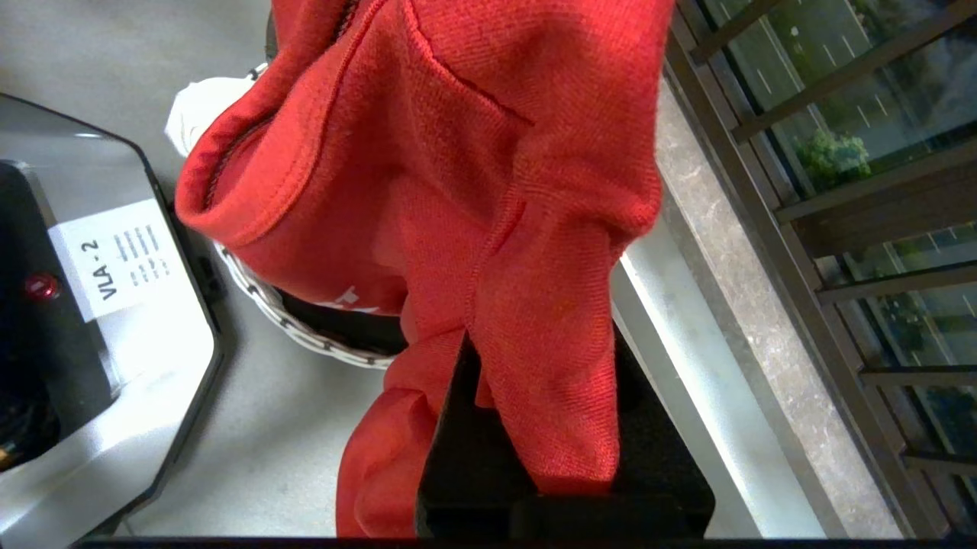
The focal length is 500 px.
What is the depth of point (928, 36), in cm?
49.3
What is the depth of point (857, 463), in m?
0.640
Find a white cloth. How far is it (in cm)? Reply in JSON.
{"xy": [208, 96], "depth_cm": 45.7}
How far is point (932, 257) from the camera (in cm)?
58.5
